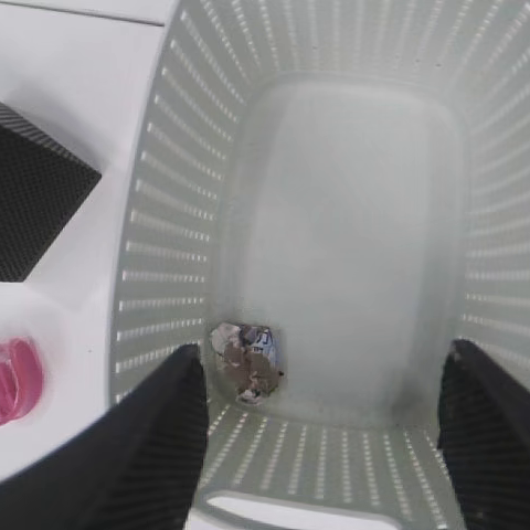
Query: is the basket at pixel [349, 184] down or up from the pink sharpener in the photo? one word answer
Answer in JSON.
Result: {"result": "up"}
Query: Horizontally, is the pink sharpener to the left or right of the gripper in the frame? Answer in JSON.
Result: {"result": "left"}
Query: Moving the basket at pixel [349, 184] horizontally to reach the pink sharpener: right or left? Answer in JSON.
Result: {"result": "left"}
